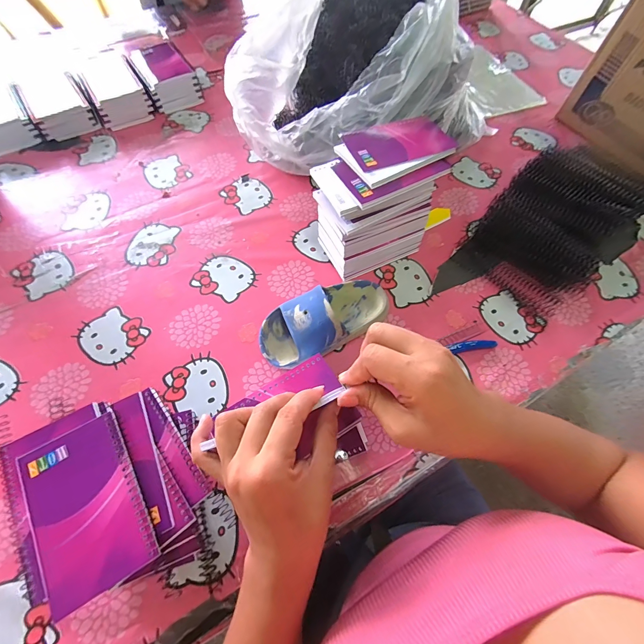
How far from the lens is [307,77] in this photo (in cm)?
51.7

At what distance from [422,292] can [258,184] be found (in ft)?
1.088

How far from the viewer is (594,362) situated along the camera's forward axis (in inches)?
50.57

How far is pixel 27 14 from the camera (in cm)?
111.8

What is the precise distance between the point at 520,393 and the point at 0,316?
68.8 cm

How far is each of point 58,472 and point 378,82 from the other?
566mm

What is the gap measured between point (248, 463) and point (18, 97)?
0.795 m

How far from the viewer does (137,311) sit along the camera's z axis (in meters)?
0.440

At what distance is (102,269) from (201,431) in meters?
0.359

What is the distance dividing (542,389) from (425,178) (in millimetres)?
298

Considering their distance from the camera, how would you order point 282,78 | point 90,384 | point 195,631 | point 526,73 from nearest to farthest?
point 195,631 → point 90,384 → point 282,78 → point 526,73

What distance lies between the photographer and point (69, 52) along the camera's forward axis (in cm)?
72.6

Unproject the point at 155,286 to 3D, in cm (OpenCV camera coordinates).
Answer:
(-23.9, -5.1, 46.0)

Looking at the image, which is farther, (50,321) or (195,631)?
(50,321)

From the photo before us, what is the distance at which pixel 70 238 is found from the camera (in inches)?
19.53

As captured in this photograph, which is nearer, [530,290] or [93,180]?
[530,290]

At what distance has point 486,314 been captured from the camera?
0.445m

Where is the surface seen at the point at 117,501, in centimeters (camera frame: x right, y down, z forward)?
(-17.2, 15.1, 26.9)

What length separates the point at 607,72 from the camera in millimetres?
552

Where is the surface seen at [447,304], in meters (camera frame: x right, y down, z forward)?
(0.177, -0.025, 0.450)

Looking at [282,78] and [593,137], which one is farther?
[593,137]

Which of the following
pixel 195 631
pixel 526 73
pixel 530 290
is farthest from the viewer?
pixel 526 73

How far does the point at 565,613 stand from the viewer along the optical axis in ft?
0.531
